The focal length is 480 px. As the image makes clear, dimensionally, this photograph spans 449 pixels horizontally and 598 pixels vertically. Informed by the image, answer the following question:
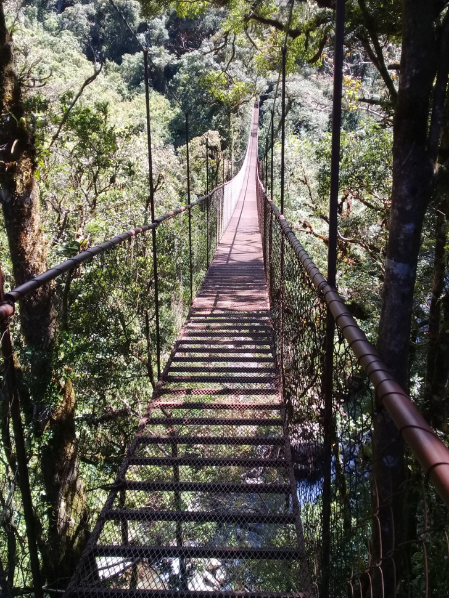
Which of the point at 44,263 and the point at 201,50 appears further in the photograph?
the point at 201,50

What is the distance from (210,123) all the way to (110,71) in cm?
725

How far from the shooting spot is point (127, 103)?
1803 cm

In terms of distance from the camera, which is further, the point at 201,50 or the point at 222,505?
the point at 201,50

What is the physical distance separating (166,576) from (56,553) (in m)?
1.86

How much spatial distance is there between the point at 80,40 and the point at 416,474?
1076 inches

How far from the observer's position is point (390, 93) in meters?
4.20

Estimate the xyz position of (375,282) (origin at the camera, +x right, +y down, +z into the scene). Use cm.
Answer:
(203, -22, 649)

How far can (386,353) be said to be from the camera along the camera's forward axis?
1523 mm

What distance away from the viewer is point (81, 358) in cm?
349

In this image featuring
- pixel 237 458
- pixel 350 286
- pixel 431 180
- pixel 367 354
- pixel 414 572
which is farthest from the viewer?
pixel 350 286

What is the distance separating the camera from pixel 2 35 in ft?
10.8

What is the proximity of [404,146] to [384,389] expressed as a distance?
1.11 metres

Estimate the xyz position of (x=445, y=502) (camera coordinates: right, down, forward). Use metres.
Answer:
(0.20, 0.18, 0.44)

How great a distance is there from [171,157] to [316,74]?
5888mm

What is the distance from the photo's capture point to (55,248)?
4.42m

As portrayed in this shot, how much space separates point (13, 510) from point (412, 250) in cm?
146

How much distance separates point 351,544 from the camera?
103 cm

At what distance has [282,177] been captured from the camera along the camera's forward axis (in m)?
2.96

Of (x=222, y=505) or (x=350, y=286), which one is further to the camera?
(x=350, y=286)

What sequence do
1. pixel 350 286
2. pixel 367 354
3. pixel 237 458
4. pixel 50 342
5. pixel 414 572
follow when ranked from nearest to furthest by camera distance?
pixel 367 354, pixel 237 458, pixel 414 572, pixel 50 342, pixel 350 286

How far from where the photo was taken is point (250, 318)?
154 inches

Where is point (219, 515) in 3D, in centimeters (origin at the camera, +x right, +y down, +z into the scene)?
(-2, 76, 169)
